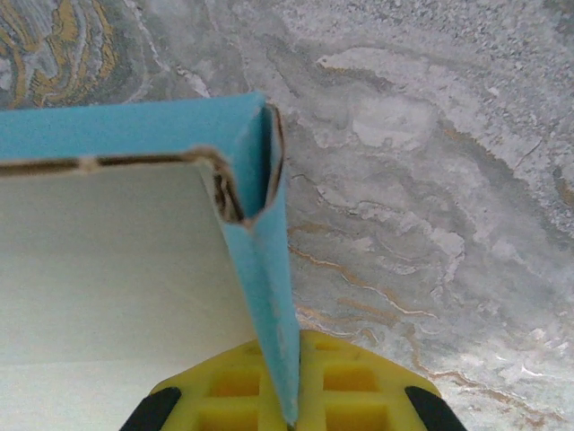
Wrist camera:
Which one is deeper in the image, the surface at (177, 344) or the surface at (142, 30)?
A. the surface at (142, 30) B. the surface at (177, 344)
B. the surface at (177, 344)
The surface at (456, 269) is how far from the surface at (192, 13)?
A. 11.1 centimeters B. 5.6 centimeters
A. 11.1 centimeters
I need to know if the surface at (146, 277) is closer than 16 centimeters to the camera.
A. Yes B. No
A. Yes
